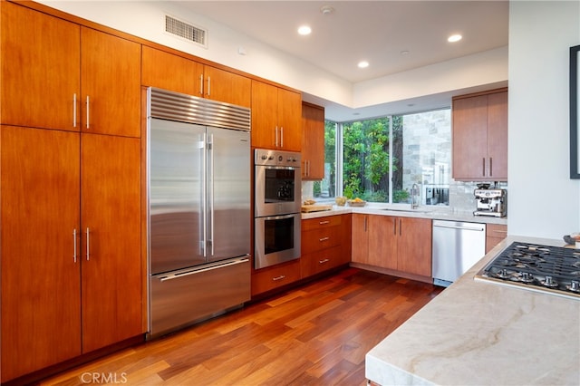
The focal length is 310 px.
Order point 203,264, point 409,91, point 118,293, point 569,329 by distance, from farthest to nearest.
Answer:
point 409,91, point 203,264, point 118,293, point 569,329

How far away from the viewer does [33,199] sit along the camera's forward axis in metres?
1.92

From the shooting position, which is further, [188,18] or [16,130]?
[188,18]

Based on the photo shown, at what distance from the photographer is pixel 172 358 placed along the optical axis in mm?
2223

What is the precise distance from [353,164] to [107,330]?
14.1ft

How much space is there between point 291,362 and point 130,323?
124 cm

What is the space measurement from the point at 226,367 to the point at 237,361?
0.09m

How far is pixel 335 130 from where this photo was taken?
5629 millimetres

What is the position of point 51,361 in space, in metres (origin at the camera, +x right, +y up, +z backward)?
(-1.52, -1.08, -2.00)

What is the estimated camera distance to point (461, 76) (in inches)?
145

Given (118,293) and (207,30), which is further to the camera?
(207,30)

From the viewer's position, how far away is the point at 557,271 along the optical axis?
118 centimetres

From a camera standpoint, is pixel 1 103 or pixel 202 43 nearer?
pixel 1 103

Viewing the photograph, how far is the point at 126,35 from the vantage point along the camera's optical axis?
2.32 m

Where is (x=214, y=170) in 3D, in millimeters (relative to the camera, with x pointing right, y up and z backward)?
(-674, 198, -2789)

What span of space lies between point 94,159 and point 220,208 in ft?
3.48

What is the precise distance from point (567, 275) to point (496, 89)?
10.7 feet

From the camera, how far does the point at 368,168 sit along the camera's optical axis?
530 cm

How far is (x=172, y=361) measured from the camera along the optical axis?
218 centimetres

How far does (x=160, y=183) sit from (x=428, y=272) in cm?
321

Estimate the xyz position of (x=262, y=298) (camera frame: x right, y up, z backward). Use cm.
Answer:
(-30, -114, -338)

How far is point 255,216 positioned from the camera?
10.5ft

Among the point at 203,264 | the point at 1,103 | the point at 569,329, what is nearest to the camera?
the point at 569,329
